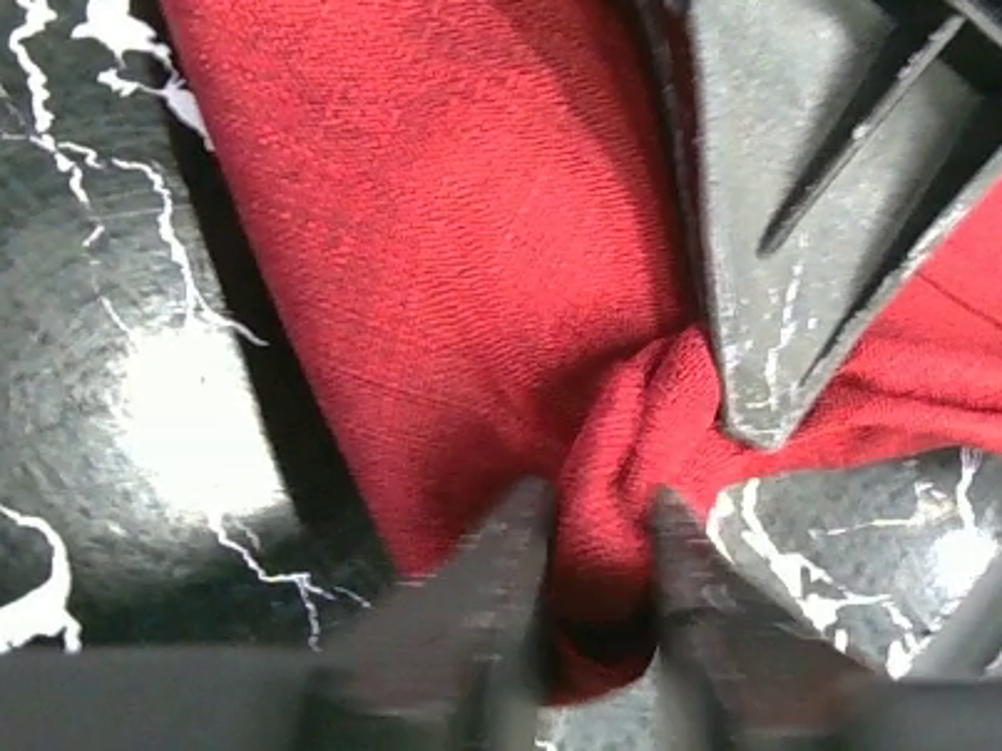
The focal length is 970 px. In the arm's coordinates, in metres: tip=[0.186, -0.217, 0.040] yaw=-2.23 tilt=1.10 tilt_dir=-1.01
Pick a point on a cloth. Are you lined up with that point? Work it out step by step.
Cloth: pixel (409, 55)
Where the gripper would land, going straight down: (607, 512)
Gap right in the image: about -0.029 m
Gap up in the image: about 0.072 m
Image right, in the arm's axes = (cos(yaw), sin(yaw)) = (cos(-2.23), sin(-2.23)) = (-0.612, -0.790)
Image up, in the arm's axes = (-sin(yaw), cos(yaw)) = (0.790, -0.612)
Move = gap right * image right + gap up * image up = -0.029 * (-0.612, -0.790) + 0.072 * (0.790, -0.612) = (0.075, -0.021) m
Target = tip + move = (0.186, -0.217) + (0.075, -0.021) = (0.261, -0.238) m
Distance to move = sqrt(0.075^2 + (-0.021)^2) = 0.078 m
Lined up (within 0.02 m)? 0.078 >= 0.02, so no
